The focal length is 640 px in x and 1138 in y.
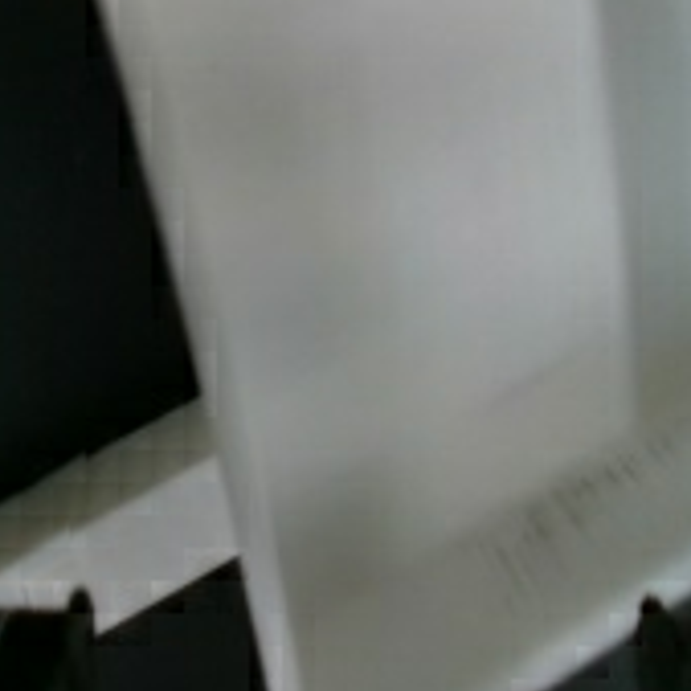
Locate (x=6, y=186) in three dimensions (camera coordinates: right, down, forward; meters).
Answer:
(-0.102, -0.027, 0.190)

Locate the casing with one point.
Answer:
[390,231]

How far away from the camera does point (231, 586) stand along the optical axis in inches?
9.00

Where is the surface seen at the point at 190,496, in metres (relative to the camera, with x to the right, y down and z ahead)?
(-0.047, 0.026, 0.195)

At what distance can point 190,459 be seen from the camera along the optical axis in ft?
0.646

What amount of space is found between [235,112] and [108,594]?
0.089 meters

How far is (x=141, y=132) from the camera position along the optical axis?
0.645ft

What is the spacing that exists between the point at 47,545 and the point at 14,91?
0.248ft

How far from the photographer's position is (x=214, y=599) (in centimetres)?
22.8

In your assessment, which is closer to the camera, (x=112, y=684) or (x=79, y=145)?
(x=79, y=145)

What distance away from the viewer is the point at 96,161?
195mm

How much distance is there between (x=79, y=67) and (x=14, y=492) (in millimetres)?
80

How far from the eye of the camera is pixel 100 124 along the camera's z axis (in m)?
0.193

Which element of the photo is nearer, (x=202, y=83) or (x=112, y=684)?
(x=202, y=83)

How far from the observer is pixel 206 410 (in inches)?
8.15

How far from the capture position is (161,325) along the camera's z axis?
20.8cm
